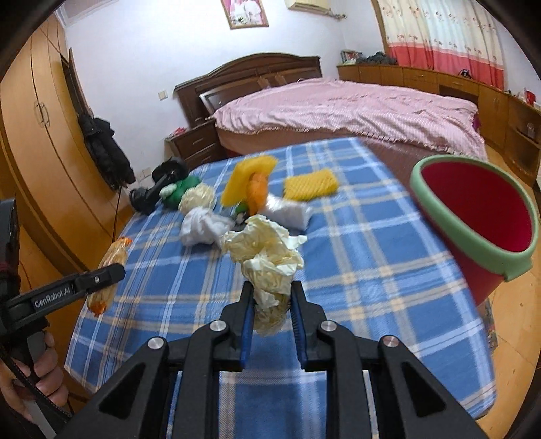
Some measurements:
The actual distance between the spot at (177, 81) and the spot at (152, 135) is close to 24.2 inches.
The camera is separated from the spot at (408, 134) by 22.6 inches.
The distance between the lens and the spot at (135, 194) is 15.9 inches.
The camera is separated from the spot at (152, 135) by 64.3 inches.
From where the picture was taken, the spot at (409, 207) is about 8.9 inches away.
